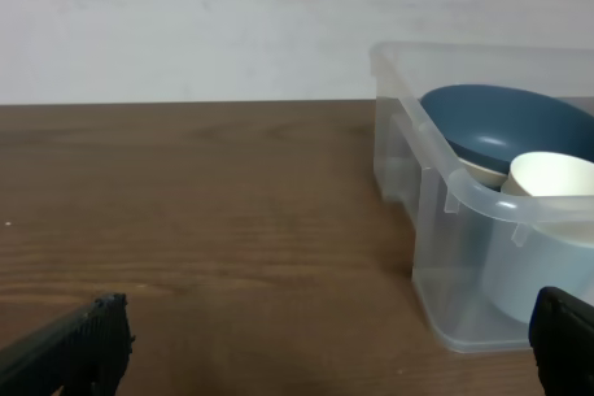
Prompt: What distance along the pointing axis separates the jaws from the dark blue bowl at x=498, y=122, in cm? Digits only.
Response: 34.3

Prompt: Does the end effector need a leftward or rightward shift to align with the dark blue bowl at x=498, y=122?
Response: right

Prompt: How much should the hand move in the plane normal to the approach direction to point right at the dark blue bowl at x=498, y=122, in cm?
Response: 18.5 right; 8.4 down

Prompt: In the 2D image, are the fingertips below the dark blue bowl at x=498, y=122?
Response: yes

